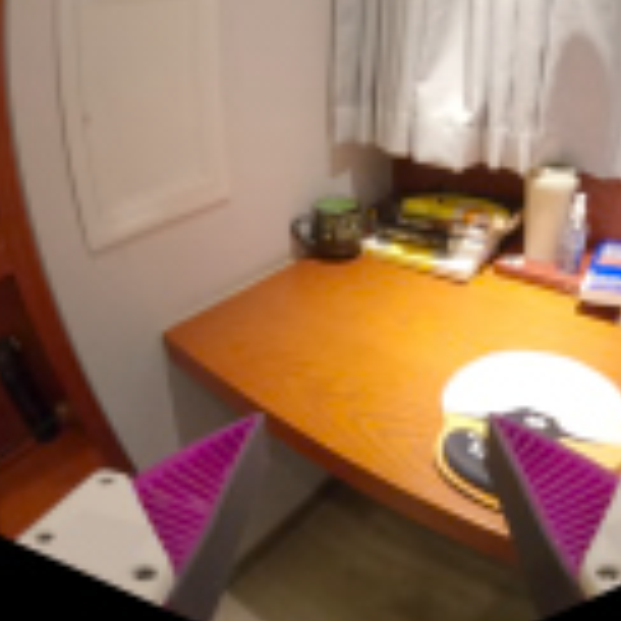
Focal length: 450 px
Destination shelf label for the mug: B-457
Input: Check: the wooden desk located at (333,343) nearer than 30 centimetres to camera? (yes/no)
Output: no
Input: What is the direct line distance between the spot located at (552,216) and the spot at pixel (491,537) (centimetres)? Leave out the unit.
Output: 51.8
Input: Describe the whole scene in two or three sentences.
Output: A wooden desk with a curved front edge stands in the corner of a room, against a pale wall and below a light curtain. Along its back are a dark mug, a pile of yellow and black items, a tall pale container and a small bottle, while a round white item with a yellow and black part lies nearer the front. Two gripper fingers with purple ribbed inner faces reach in from the bottom of the view.
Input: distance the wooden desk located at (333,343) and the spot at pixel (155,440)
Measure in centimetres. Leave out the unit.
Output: 37.1
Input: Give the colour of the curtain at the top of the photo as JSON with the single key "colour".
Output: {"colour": "white"}
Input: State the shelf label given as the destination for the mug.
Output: The mug's destination shelf label is B-457.
